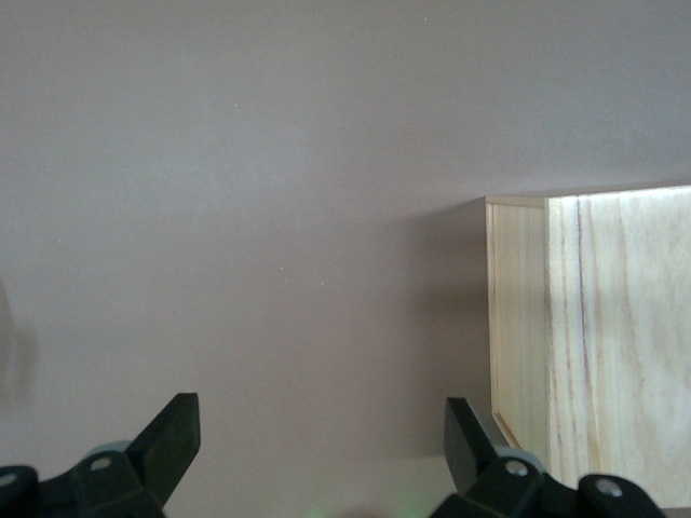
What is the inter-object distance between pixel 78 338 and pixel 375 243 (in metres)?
0.494

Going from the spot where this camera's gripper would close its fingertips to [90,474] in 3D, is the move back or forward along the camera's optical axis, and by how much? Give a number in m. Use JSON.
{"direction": "back", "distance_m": 0.062}

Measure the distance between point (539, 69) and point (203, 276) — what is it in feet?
1.867

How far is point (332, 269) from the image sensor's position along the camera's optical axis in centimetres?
63.0

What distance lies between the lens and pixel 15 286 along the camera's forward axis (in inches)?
25.54

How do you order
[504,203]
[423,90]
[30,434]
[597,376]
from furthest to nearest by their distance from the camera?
[30,434]
[423,90]
[504,203]
[597,376]

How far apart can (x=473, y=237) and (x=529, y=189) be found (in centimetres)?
10.5

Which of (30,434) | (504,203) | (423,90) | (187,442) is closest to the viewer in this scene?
(187,442)

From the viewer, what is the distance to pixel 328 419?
26.35 inches

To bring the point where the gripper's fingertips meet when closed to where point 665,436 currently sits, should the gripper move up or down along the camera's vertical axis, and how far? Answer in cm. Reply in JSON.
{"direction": "down", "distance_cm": 11.8}

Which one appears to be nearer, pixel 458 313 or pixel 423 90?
pixel 423 90

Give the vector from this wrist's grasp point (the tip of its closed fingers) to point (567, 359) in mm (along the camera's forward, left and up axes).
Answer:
(258, -232, -36)

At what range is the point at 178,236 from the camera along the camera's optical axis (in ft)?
2.063

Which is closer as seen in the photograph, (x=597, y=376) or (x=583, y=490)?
(x=583, y=490)

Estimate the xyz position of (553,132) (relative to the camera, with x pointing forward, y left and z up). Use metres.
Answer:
(0.589, -0.290, 0.186)

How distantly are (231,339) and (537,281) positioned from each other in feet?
1.470

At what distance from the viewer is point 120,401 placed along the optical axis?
674 mm

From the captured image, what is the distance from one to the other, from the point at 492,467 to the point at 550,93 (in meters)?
0.604

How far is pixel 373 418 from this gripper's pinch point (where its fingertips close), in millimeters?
537

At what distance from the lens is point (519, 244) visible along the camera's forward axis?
48.9 cm

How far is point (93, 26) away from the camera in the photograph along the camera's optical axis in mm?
584

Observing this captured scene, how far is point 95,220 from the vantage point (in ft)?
2.062

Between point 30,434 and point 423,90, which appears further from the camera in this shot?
point 30,434

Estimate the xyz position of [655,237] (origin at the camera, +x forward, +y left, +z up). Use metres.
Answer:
(0.401, -0.297, 0.025)

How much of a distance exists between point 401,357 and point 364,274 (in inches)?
5.63

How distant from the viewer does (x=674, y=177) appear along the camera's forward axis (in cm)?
59.5

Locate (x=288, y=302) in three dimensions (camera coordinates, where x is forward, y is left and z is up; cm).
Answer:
(64.1, 9.2, -6.0)
